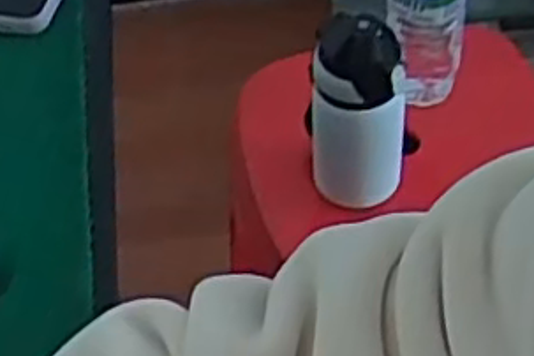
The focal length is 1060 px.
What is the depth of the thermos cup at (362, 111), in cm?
85.5
